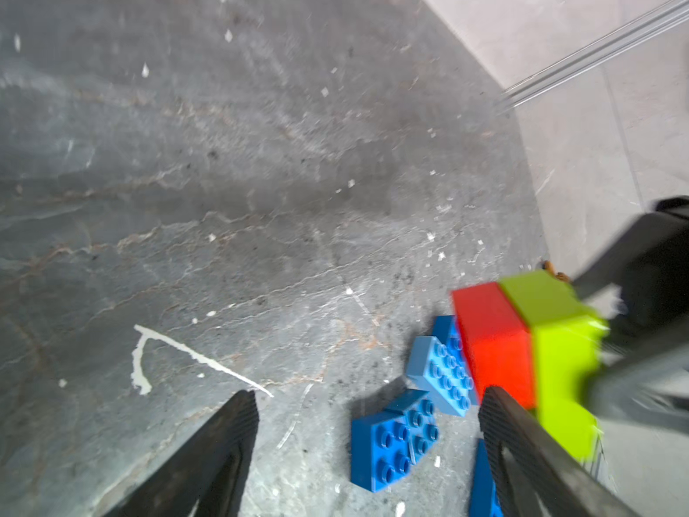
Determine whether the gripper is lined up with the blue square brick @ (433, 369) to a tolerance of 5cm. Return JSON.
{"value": false}

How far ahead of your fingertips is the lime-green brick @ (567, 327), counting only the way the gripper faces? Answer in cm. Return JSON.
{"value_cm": 0.9}

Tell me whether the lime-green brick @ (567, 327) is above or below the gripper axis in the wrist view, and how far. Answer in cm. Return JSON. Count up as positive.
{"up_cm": 2.4}

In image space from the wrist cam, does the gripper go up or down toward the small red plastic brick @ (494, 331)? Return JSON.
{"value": "up"}

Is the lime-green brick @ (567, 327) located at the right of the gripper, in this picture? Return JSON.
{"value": true}

